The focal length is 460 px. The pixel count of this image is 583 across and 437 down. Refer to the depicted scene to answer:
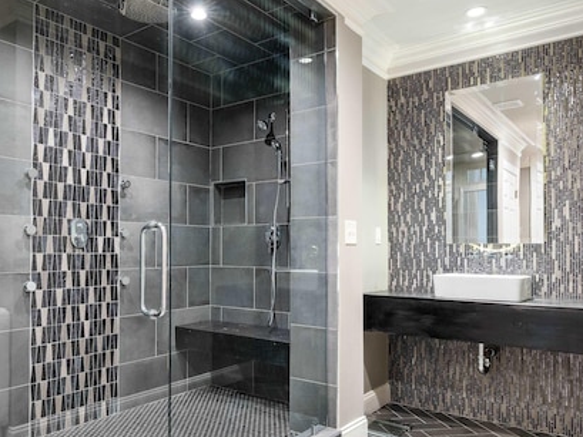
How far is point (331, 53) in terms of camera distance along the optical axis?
2821 mm

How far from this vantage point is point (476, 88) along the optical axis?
3494 mm

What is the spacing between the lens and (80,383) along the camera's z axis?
2.60 meters

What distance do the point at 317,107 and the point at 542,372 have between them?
7.47 feet

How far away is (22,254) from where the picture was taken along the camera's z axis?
228cm

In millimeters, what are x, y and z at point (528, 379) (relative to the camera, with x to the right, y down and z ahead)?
(1572, 1086, 3172)

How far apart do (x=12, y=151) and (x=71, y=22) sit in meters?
0.94

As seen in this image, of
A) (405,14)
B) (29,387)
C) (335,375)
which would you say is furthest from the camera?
(405,14)

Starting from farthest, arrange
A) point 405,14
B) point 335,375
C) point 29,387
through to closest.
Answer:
1. point 405,14
2. point 335,375
3. point 29,387

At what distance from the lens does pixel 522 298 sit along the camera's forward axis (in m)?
2.92

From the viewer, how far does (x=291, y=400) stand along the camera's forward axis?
9.21 ft

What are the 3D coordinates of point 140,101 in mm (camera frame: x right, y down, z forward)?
(-1055, -809, 3135)

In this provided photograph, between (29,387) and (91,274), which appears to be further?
(91,274)

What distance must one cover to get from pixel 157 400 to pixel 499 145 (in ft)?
9.46

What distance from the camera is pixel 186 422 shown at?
9.12 ft

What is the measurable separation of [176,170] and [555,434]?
3.16 metres

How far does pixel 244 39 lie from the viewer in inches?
128

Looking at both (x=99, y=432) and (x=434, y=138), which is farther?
(x=434, y=138)

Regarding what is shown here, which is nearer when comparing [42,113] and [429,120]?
[42,113]

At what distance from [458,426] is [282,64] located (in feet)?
8.95

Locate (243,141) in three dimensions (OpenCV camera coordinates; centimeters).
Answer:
(-41, -63, 379)

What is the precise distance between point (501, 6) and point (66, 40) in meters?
2.71

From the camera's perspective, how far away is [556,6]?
3119 millimetres
